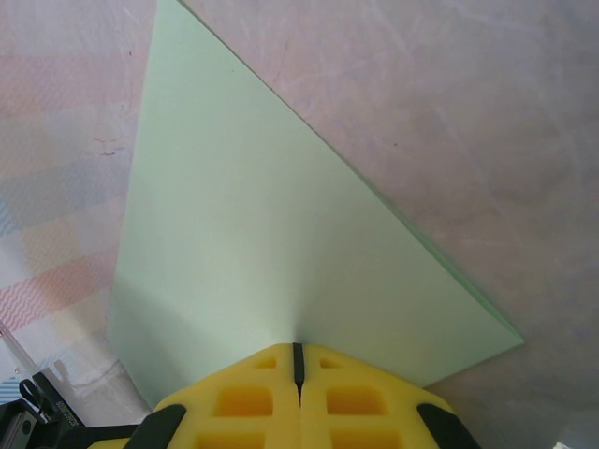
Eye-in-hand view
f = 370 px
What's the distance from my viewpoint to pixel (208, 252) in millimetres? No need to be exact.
105
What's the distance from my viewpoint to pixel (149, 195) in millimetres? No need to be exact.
115
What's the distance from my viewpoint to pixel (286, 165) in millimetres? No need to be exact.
74
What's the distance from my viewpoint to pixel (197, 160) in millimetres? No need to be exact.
92
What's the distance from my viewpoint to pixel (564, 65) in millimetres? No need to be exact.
42
